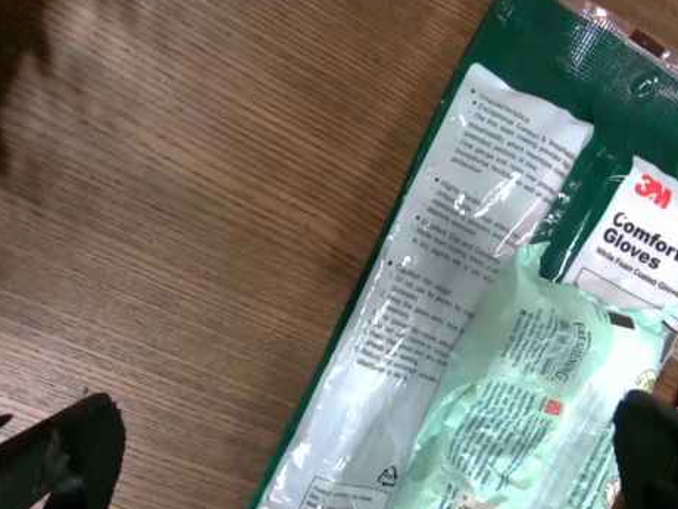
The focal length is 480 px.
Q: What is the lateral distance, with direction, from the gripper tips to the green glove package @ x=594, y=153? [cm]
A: 8.5 centimetres right
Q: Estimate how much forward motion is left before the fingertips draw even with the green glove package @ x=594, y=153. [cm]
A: ~10.7 centimetres
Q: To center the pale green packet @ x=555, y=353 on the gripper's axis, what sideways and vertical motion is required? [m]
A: 0.058 metres right and 0.023 metres down
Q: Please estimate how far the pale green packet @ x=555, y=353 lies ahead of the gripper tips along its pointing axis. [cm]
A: ~5.1 centimetres
